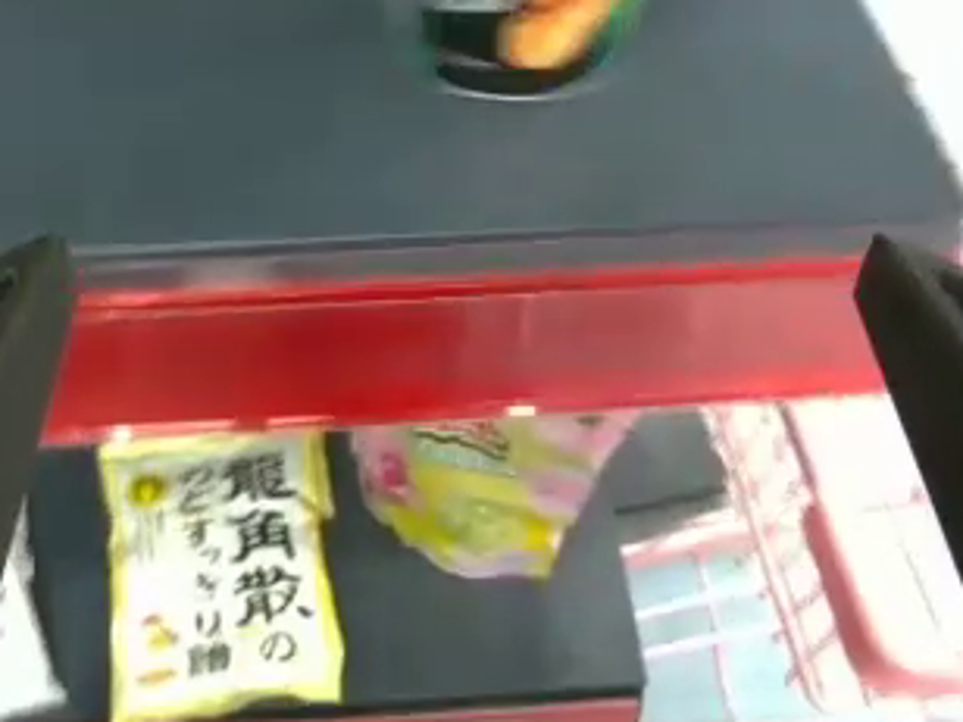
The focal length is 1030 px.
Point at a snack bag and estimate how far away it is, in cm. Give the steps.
Pixel: (220, 632)
Endpoints: (115, 591), (327, 574)
Size in the image = √((327 − 115)² + (591 − 574)²) = 213 px
Actual size ≈ 12.9 cm
Depth = focal length × actual size ÷ size in the image = 1030 × 12.9 ÷ 213 = 62.4 cm
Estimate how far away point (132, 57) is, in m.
0.289
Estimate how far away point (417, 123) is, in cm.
28.0
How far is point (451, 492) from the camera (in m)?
0.548
